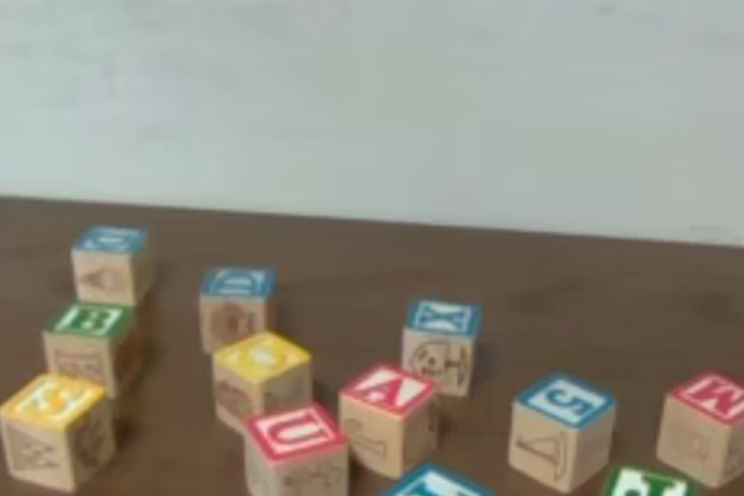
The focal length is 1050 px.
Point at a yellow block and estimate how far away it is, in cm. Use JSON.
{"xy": [56, 397], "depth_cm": 39.1}
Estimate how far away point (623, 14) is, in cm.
55.3
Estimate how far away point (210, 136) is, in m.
0.608
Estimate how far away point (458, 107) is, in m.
0.587
